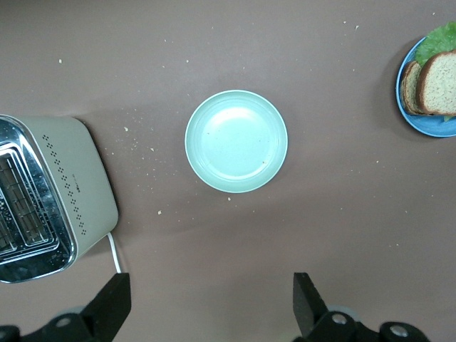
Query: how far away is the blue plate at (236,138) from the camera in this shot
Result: 55.1 cm
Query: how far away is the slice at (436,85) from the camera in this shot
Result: 48.5 cm
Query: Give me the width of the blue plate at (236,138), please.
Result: 19.8 cm
